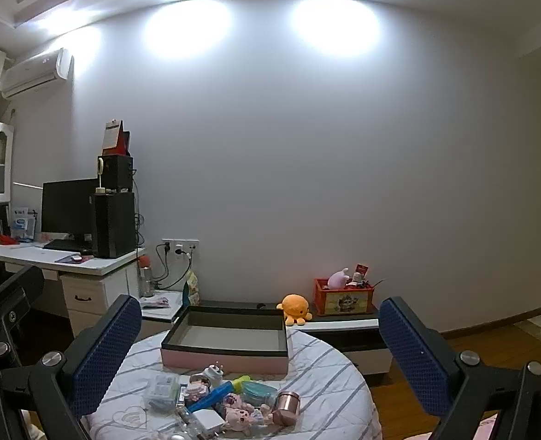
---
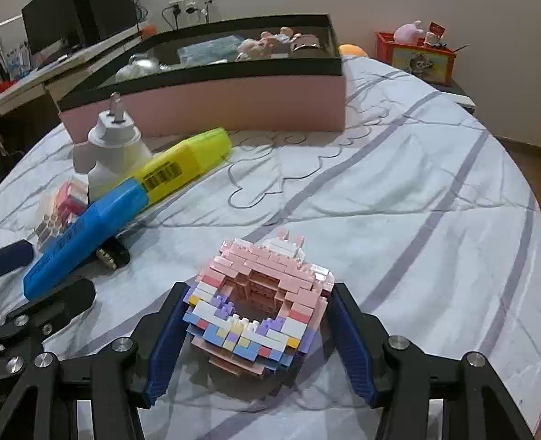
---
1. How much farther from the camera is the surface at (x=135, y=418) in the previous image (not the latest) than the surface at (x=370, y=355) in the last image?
29 cm.
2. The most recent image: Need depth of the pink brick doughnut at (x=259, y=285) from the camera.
About 11 cm.
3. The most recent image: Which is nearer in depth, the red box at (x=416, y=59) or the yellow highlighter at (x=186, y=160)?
The yellow highlighter.
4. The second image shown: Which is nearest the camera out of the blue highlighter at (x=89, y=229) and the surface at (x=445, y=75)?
The blue highlighter at (x=89, y=229).
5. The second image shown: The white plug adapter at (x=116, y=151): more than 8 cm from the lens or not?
Yes.
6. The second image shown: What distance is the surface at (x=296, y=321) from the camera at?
About 9 cm.
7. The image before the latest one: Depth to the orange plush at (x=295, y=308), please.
About 145 cm.
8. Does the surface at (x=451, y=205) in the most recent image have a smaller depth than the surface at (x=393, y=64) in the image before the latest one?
Yes.
